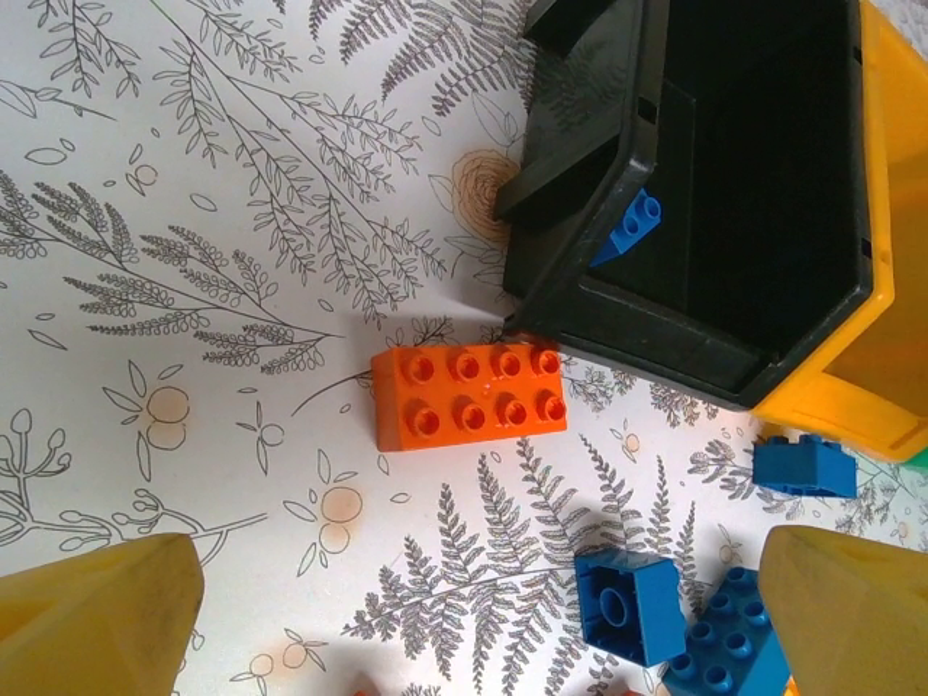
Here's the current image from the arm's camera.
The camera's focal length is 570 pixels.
> The red-orange brick at 440,395: which way does the blue brick at 632,619 have to move to get there, right or left?
A: right
B: left
B
> With respect to the red-orange brick at 440,395, does the blue brick at 632,619 appear down or up in the frame?
A: down
B: up
A
> Which horizontal side of the orange bin at 859,392 does the robot's hand occupy in the photo?
A: left
B: right
A
